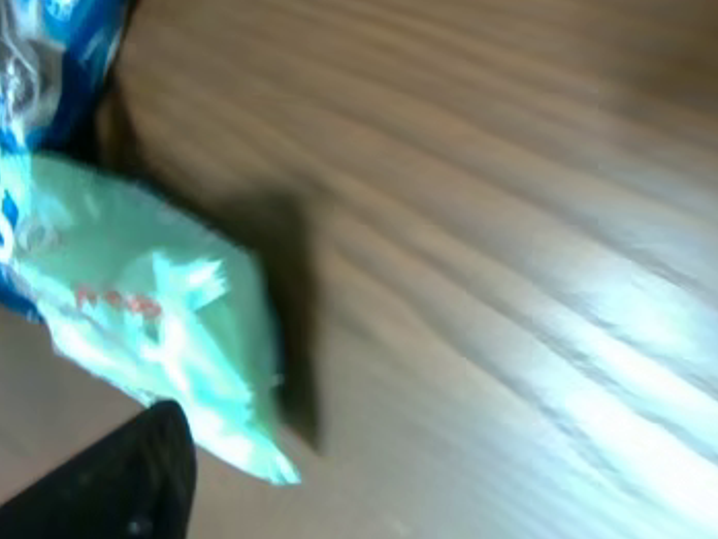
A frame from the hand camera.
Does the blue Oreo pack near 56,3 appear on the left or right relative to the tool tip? To reach the blue Oreo pack near 56,3, the hand has to go left.
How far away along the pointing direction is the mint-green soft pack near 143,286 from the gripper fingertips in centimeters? Measured along the approach axis, the fingertips are short of the mint-green soft pack near 143,286 by 9.2 cm.
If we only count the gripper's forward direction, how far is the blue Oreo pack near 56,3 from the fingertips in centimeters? Counting only the direction the gripper points, the blue Oreo pack near 56,3 is ahead of the jaw tips by 13.1 cm.
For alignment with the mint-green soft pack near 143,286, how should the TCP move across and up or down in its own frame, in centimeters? The alignment correction needed for the mint-green soft pack near 143,286 in the gripper's frame is 9.2 cm left and 3.2 cm down.
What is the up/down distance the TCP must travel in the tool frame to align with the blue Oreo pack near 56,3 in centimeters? In the tool frame, the up-or-down offset from the tool line to the blue Oreo pack near 56,3 is 4.2 cm up.
